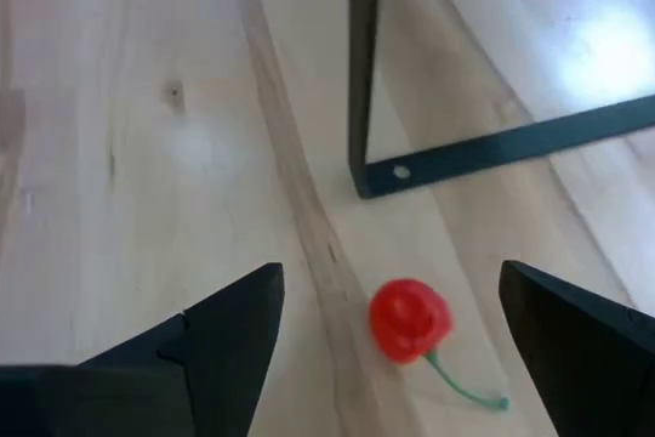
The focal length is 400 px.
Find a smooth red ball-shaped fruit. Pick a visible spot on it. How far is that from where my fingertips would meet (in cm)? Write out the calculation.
Where the fingertips would meet: pixel (400, 284), depth ≈ 10.9 cm
Smooth red ball-shaped fruit: pixel (409, 310), depth ≈ 12.0 cm
Forward = object depth − fingertip depth = 12.0 − 10.9 = 1.1 cm
Right of the fingertips ≈ 0.4 cm
Down from the fingertips ≈ 1.0 cm
Total distance = √(forward² + right² + down²) = √(1.1² + 0.4² + 1.0²) = 1.5 cm
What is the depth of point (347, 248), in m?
0.15
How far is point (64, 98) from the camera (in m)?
0.17
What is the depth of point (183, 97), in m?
0.17
